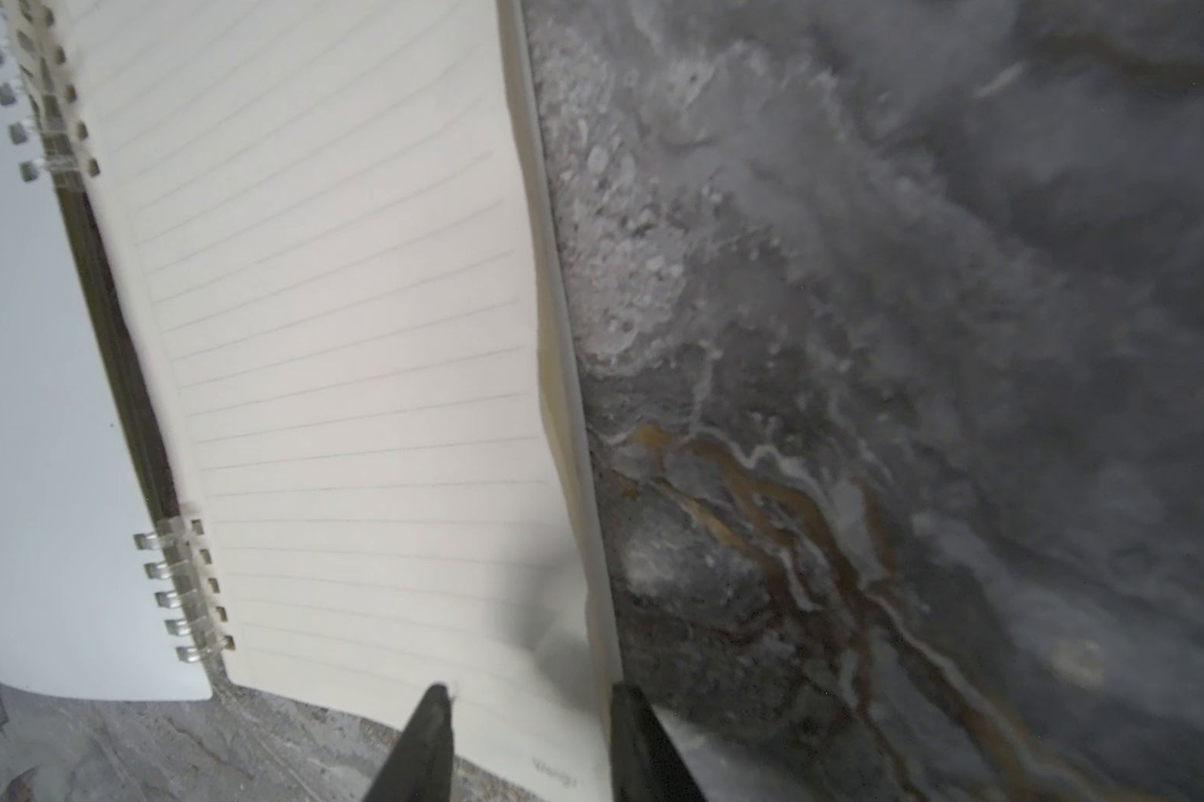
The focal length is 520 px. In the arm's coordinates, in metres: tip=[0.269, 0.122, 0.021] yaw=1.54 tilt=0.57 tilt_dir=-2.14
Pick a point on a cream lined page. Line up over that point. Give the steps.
Cream lined page: pixel (308, 200)
Where the gripper would land: (577, 667)
Error right in the picture ≈ -0.059 m
Error up in the picture ≈ 0.089 m
Picture right, in the arm's axes = (cos(yaw), sin(yaw)) = (cos(1.54), sin(1.54)) = (0.031, 1.000)
Picture up, in the arm's axes = (-sin(yaw), cos(yaw)) = (-1.000, 0.031)
Move = error right × picture right + error up × picture up = -0.059 × (0.031, 1.000) + 0.089 × (-1.000, 0.031) = (-0.091, -0.056) m
Target = tip + move = (0.269, 0.122) + (-0.091, -0.056) = (0.178, 0.066) m
Distance to move = √((-0.091)² + (-0.056)²) = 0.107 m
Lined up already (within 0.02 m)? 0.107 ≥ 0.02, so no
